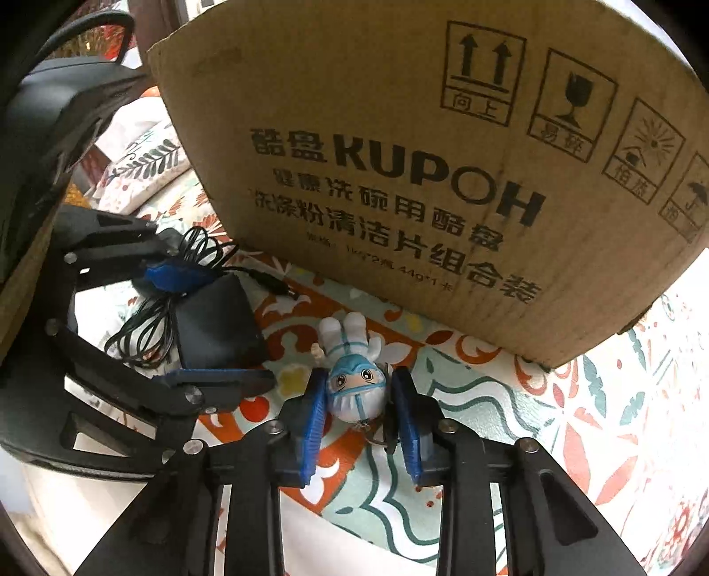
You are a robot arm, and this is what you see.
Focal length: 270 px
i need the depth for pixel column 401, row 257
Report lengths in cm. 10.9 cm
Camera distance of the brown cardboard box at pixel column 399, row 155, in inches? 2.7 in
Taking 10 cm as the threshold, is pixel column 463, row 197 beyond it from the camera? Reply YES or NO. NO
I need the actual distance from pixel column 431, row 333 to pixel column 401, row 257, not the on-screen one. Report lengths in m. 0.050 m
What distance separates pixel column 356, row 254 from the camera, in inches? 4.8 in
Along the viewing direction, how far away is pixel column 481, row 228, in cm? 7.7 cm
